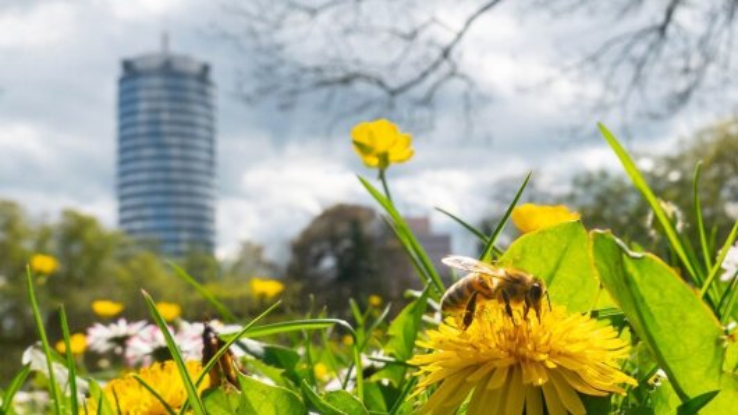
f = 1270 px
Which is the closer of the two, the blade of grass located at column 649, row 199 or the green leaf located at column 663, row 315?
The green leaf.
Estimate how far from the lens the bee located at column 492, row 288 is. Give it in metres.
0.17 m.
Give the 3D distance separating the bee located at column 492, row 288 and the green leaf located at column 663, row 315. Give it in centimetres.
3 cm.
